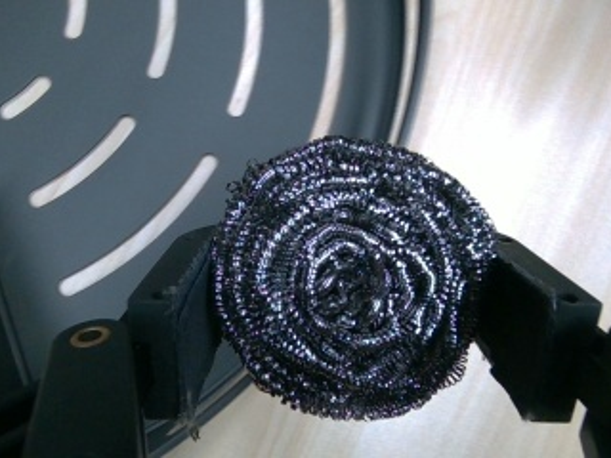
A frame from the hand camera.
Query: From where this photo was taken, how far away is the round steel-wool scourer at x=350, y=277? Tell me briefly.
Result: I'd say 7.9 cm.
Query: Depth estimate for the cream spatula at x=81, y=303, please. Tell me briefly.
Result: I can't spot any cream spatula.
